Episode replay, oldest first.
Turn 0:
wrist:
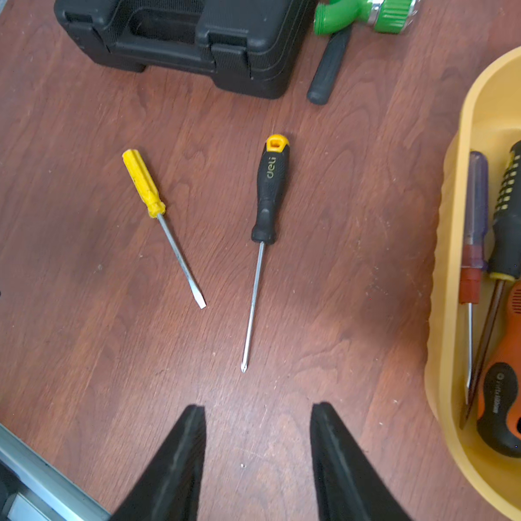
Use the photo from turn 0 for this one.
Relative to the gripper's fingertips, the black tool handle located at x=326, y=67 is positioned 5.6 centimetres right, 11.2 centimetres up and 24.2 centimetres forward.
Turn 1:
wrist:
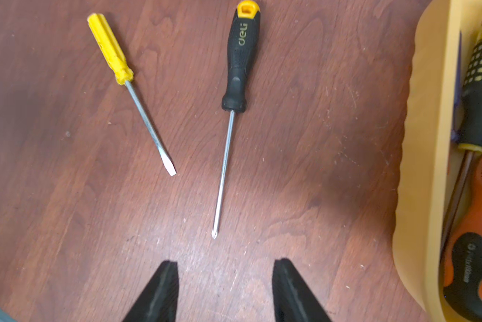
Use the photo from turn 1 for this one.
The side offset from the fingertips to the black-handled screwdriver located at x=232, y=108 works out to 0.2 centimetres right.
